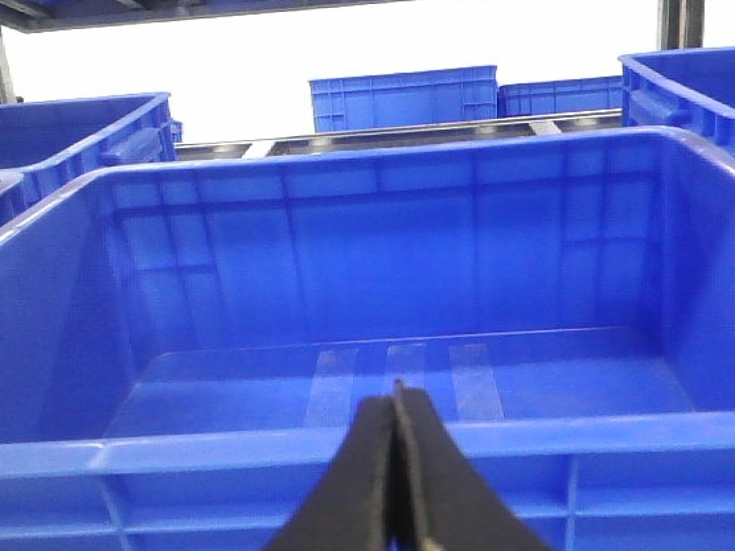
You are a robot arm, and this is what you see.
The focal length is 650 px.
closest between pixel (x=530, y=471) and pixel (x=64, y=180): Pixel (x=530, y=471)
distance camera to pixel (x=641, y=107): 65.7 cm
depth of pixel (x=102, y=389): 46.3 cm
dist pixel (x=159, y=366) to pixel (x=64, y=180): 17.0 cm
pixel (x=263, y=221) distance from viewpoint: 49.0 cm
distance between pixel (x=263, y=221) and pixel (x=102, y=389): 16.3 cm
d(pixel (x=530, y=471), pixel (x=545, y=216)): 31.5 cm
